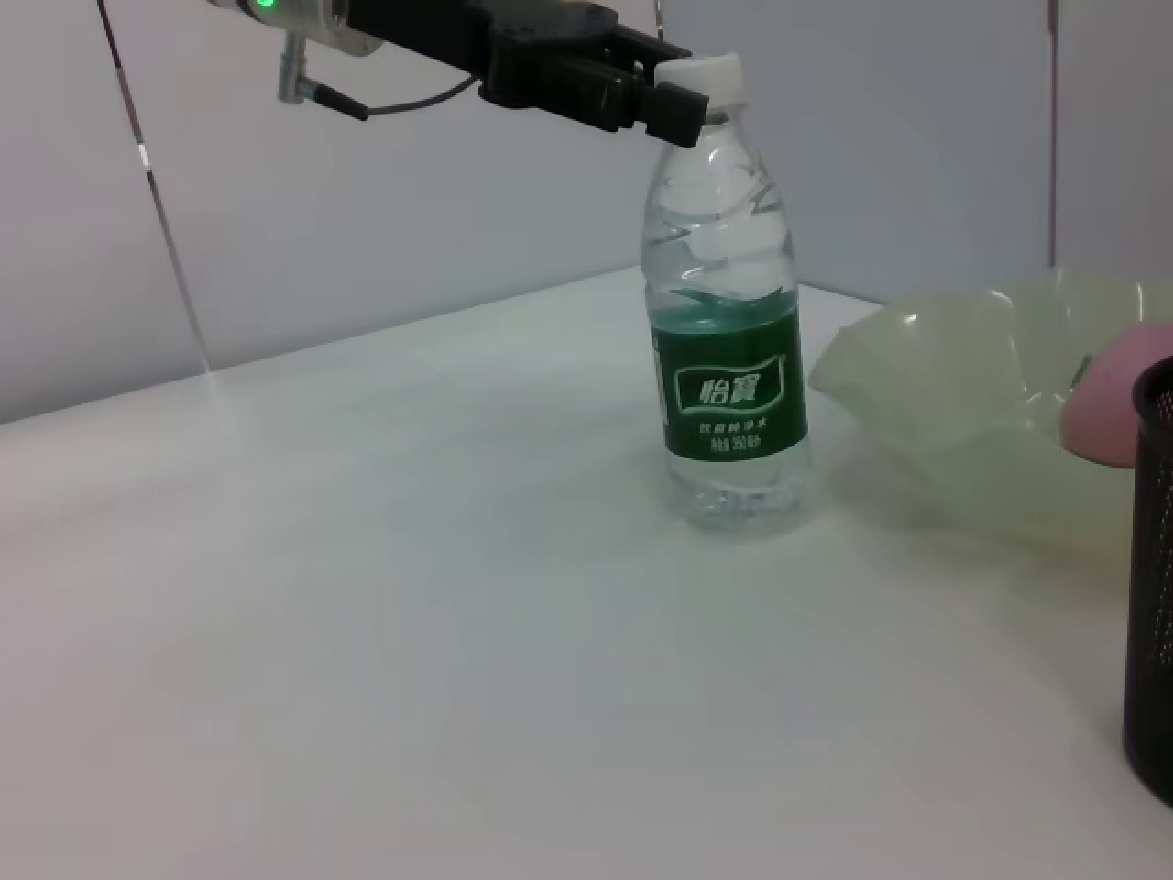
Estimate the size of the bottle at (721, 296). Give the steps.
Actual size ≈ 18.1 cm
Endpoints: (698, 60), (745, 527)
Size in pixels = sqrt((745 - 698)^2 + (527 - 60)^2) = 469 px
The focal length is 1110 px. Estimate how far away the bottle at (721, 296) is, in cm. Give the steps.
Distance = focal length * actual size / size in pixels = 1110 * 18.1 / 469 = 42.8 cm
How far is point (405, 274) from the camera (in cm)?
87.1
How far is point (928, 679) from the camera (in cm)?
34.5
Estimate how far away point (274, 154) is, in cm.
80.6
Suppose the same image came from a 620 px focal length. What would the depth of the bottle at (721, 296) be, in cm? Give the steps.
Distance = focal length * actual size / size in pixels = 620 * 18.1 / 469 = 23.9 cm
